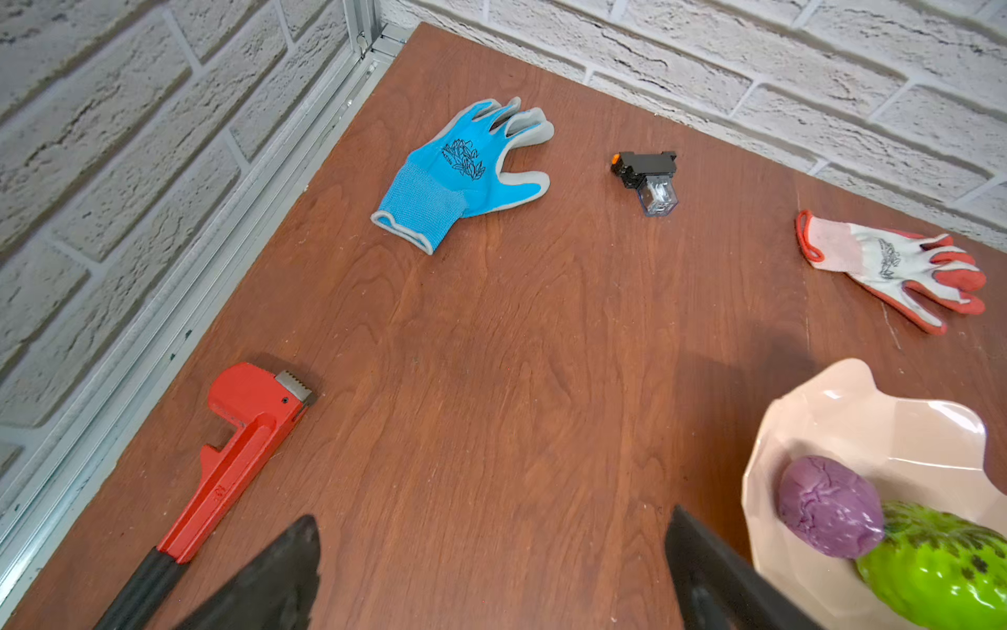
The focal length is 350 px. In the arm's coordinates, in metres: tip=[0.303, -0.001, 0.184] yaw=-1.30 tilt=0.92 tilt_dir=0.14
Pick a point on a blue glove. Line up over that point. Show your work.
Blue glove: pixel (449, 185)
Going straight down, the gripper lands at: (455, 507)
Offset right in the image ≈ -0.021 m
Offset up in the image ≈ 0.266 m
Image right, in the arm's axes = (cos(yaw), sin(yaw)) = (cos(-1.30), sin(-1.30)) = (0.267, -0.964)
Image up, in the arm's axes = (-sin(yaw), cos(yaw)) = (0.964, 0.267)
Move = offset right × image right + offset up × image up = -0.021 × (0.267, -0.964) + 0.266 × (0.964, 0.267) = (0.251, 0.091) m
Target = tip + move = (0.303, -0.001) + (0.251, 0.091) = (0.554, 0.090) m
Length of the move = √(0.251² + 0.091²) = 0.267 m
Already lined up (within 0.02 m)? 0.267 ≥ 0.02, so no
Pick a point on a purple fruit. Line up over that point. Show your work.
Purple fruit: pixel (826, 500)
Going straight down, the gripper lands at: (455, 507)
Offset right in the image ≈ 0.253 m
Offset up in the image ≈ 0.006 m
Image right, in the arm's axes = (cos(yaw), sin(yaw)) = (cos(-1.30), sin(-1.30)) = (0.267, -0.964)
Image up, in the arm's axes = (-sin(yaw), cos(yaw)) = (0.964, 0.267)
Move = offset right × image right + offset up × image up = 0.253 × (0.267, -0.964) + 0.006 × (0.964, 0.267) = (0.073, -0.242) m
Target = tip + move = (0.303, -0.001) + (0.073, -0.242) = (0.376, -0.243) m
Length of the move = √(0.073² + (-0.242)²) = 0.253 m
Already lined up (within 0.02 m)? 0.253 ≥ 0.02, so no
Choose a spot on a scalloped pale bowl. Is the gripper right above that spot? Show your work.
Scalloped pale bowl: pixel (914, 444)
Going straight down, the gripper lands at: (455, 507)
Offset right in the image ≈ 0.378 m
Offset up in the image ≈ 0.045 m
Image right, in the arm's axes = (cos(yaw), sin(yaw)) = (cos(-1.30), sin(-1.30)) = (0.267, -0.964)
Image up, in the arm's axes = (-sin(yaw), cos(yaw)) = (0.964, 0.267)
Move = offset right × image right + offset up × image up = 0.378 × (0.267, -0.964) + 0.045 × (0.964, 0.267) = (0.144, -0.352) m
Target = tip + move = (0.303, -0.001) + (0.144, -0.352) = (0.447, -0.353) m
Length of the move = √(0.144² + (-0.352)²) = 0.380 m
Lined up (within 0.02 m)? 0.380 ≥ 0.02, so no
